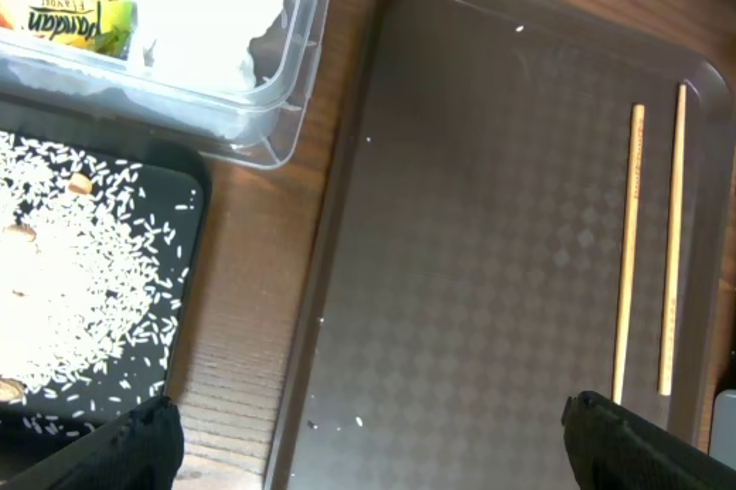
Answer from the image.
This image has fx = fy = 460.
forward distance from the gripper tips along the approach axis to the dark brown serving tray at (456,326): 19 cm
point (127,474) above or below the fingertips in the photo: below
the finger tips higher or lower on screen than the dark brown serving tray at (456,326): lower
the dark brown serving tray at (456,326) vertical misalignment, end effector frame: 11 cm down
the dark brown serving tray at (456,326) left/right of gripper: right
